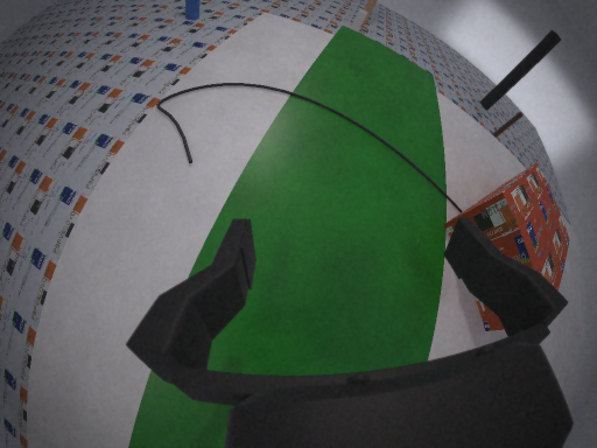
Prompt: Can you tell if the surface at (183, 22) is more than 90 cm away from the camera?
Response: Yes.

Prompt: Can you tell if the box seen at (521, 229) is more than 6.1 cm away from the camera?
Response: Yes.

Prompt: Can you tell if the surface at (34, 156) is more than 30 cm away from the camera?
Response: Yes.

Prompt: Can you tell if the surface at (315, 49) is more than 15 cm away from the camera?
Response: Yes.

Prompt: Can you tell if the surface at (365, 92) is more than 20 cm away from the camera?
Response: Yes.

